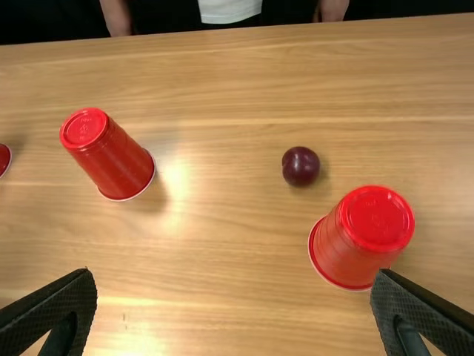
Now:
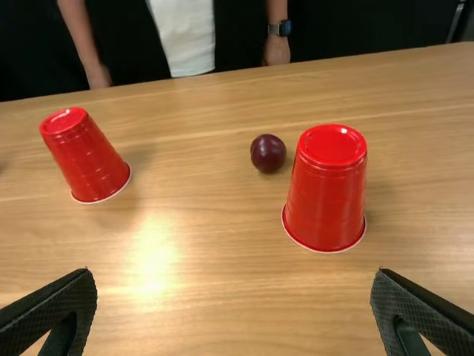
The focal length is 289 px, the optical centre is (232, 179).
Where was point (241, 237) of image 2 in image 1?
[267, 261]
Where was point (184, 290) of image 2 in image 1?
[211, 310]
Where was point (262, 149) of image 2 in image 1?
[295, 165]
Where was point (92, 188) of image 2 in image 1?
[117, 189]
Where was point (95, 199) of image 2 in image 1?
[122, 197]
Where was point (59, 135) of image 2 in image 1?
[83, 148]
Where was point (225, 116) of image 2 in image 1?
[255, 98]
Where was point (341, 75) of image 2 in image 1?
[394, 49]
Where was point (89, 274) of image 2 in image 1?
on the gripper
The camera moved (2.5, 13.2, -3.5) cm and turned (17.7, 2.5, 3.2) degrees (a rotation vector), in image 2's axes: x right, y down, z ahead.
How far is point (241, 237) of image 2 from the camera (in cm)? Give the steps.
Match in image 1: (267, 261)
Lens distortion: small
Corrected for the turn = (267, 261) rotated by (-17.7, -2.5, -3.2) degrees = (266, 368)
Parallax in y = 368 − 237 = 131 px
Pixels from centre = 368 − 179 = 189 px
Depth = (focal length × move down − pixels from centre × move ahead) ÷ parallax = (289 × 13.2 − 189 × (-3.5)) ÷ 131 = (3814.8 − (-661.5)) ÷ 131 = 4476.3 ÷ 131 = 34.2 cm
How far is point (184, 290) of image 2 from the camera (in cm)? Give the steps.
Match in image 1: (211, 310)
Lens distortion: small
Corrected for the turn = (211, 310) rotated by (-17.7, -2.5, -3.2) degrees = (204, 443)
Parallax in y = 443 − 290 = 153 px
Pixels from centre = 443 − 179 = 264 px
Depth = (focal length × move down − pixels from centre × move ahead) ÷ parallax = (289 × 13.2 − 264 × (-3.5)) ÷ 153 = (3814.8 − (-924)) ÷ 153 = 4738.8 ÷ 153 = 31.0 cm
